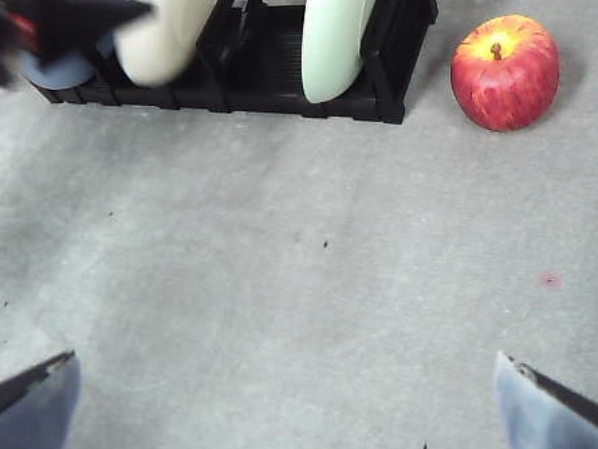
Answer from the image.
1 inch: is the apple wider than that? Yes
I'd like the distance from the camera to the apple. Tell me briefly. 15.7 inches or so.
